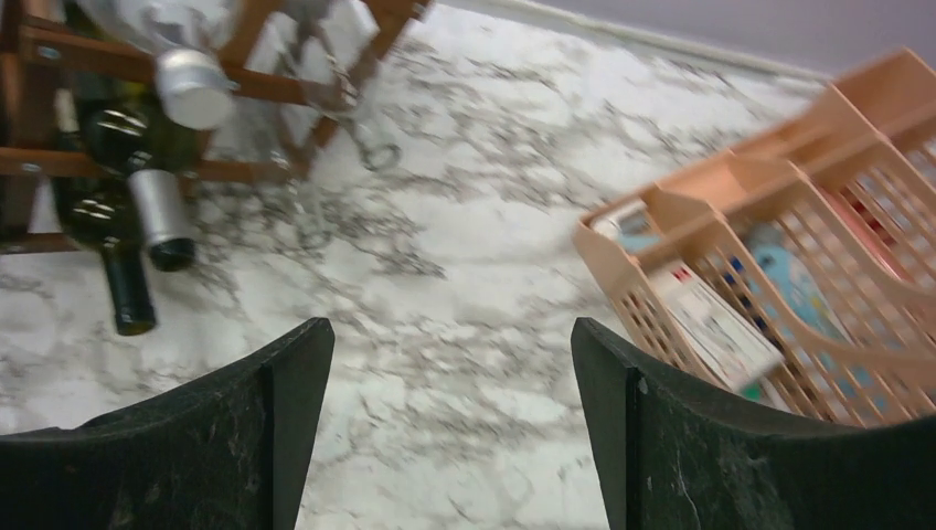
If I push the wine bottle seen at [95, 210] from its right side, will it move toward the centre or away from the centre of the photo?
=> Away from the centre.
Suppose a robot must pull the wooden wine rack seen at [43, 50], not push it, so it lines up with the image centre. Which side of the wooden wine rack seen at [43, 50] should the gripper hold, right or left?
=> Right.
